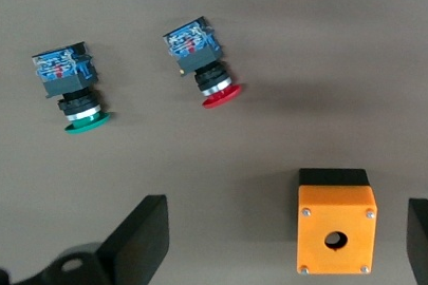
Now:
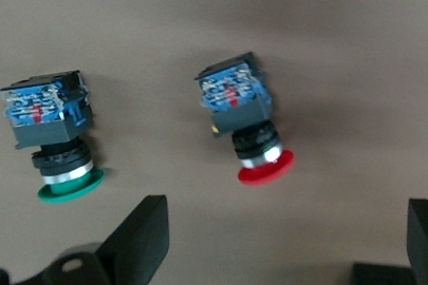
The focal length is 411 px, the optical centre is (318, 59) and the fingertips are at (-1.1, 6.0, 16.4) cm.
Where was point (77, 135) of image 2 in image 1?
[87, 86]
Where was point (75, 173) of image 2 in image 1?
[88, 112]
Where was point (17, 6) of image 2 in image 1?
[37, 0]
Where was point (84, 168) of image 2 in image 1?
[94, 109]
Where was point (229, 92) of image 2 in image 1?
[187, 43]
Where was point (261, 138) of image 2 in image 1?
[214, 74]
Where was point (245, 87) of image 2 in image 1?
[198, 38]
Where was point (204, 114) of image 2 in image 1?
[173, 62]
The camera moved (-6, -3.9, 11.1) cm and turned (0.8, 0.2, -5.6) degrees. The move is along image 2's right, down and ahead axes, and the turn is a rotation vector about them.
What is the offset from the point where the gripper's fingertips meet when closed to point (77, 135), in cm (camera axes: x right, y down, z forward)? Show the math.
Match in image 1: (87, 86)
Lens distortion: small
Without the rotation = (87, 86) rotated by (-0.8, -0.2, 5.6) degrees = (83, 69)
Parallax in y = 69 - 135 = -66 px
Pixels from centre = 69 - 59 = 10 px
Depth = (focal length × move down - pixels from centre × move ahead) / parallax = (411 × (-3.9) - 10 × 11.1) / (-66) = (-1602.9 - 111) / (-66) = -1713.9 / (-66) = 26.0 cm
Right of the camera ≈ -15.5 cm
Down from the camera ≈ 4.9 cm
Offset = (right, down, depth) - fingertips = (-15.5, 4.9, 26.0) - (-1.1, 6.0, 16.4) = (-14.4, -1.1, 9.6) cm
Between the fingers? no
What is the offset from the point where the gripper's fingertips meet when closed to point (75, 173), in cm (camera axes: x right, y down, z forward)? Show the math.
Match in image 1: (88, 112)
Lens distortion: small
Without the rotation = (88, 112) rotated by (-0.8, -0.2, 5.6) degrees = (81, 95)
Parallax in y = 95 - 173 = -78 px
Pixels from centre = 95 - 59 = 36 px
Depth = (focal length × move down - pixels from centre × move ahead) / parallax = (411 × (-3.9) - 36 × 11.1) / (-78) = (-1602.9 - 399.6) / (-78) = -2002.5 / (-78) = 25.7 cm
Right of the camera ≈ -15.4 cm
Down from the camera ≈ 7.2 cm
Offset = (right, down, depth) - fingertips = (-15.4, 7.2, 25.7) - (-1.1, 6.0, 16.4) = (-14.3, 1.2, 9.3) cm
Between the fingers? no
